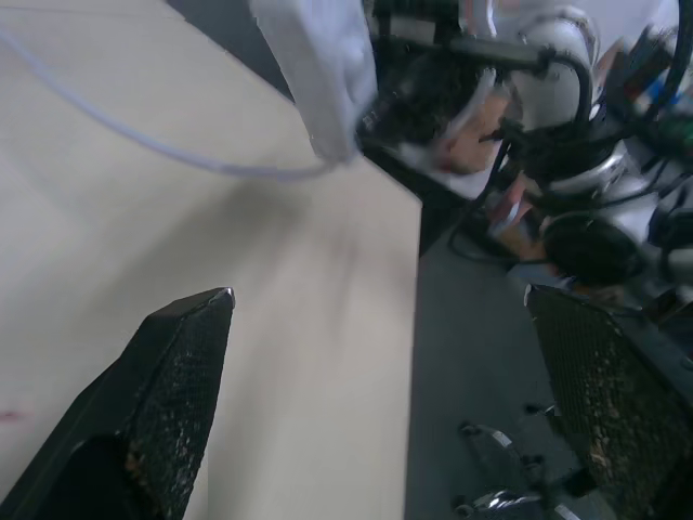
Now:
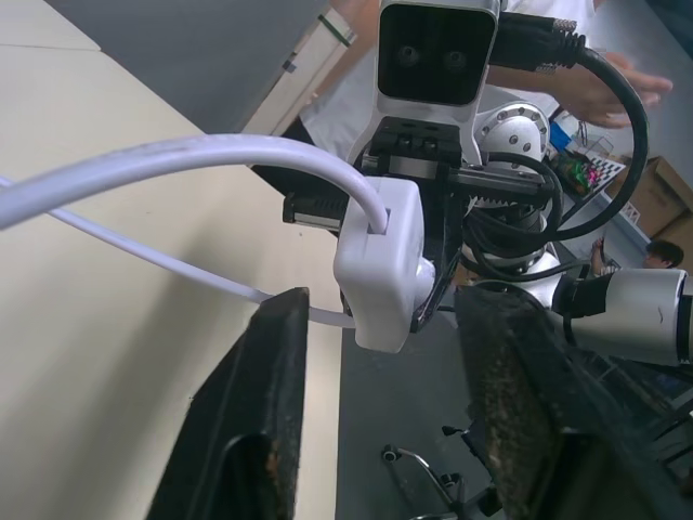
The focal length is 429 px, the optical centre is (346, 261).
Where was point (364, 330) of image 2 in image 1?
moved
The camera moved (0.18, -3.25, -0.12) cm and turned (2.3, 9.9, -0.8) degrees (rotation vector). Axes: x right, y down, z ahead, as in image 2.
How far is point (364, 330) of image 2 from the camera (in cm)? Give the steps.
Match in image 1: it moved, so can't triangulate
Depth ≈ 10.6 cm
